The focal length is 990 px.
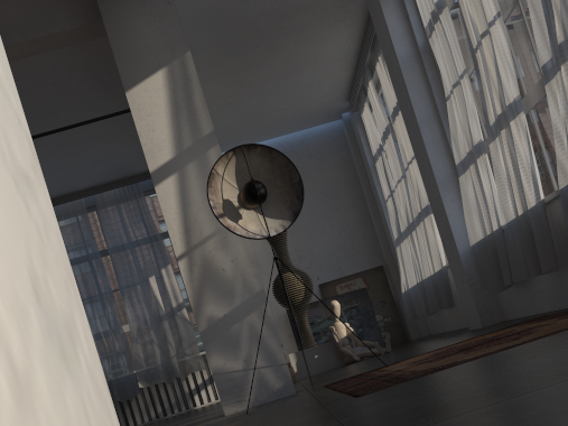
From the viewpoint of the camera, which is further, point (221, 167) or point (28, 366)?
point (221, 167)

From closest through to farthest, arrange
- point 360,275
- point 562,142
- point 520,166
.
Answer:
point 562,142
point 520,166
point 360,275

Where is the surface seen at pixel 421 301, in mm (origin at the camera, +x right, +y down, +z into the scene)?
(1930, 1228, 13820)

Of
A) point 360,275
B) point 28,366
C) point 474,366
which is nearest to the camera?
point 28,366

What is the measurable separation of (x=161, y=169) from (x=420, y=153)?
3.49 metres

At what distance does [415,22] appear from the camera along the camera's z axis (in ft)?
34.1

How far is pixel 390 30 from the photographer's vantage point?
1047cm

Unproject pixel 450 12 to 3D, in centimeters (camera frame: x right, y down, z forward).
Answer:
(153, -183, 921)

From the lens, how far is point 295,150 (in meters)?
17.2

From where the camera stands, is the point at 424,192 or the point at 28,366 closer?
the point at 28,366

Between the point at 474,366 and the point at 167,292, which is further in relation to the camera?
the point at 167,292

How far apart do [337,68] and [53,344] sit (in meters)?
14.1

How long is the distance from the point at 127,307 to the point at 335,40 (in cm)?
615

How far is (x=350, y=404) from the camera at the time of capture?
4.15 m

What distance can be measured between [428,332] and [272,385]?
8340 mm

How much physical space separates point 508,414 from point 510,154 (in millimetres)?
5760

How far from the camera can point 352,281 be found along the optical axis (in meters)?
16.9

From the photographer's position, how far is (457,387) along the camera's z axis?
3.18m

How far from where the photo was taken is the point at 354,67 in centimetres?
1430

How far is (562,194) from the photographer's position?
6358mm

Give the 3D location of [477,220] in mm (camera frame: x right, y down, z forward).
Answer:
(1836, 61, 9337)

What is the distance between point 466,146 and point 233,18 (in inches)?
129

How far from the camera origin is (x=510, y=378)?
2.88m
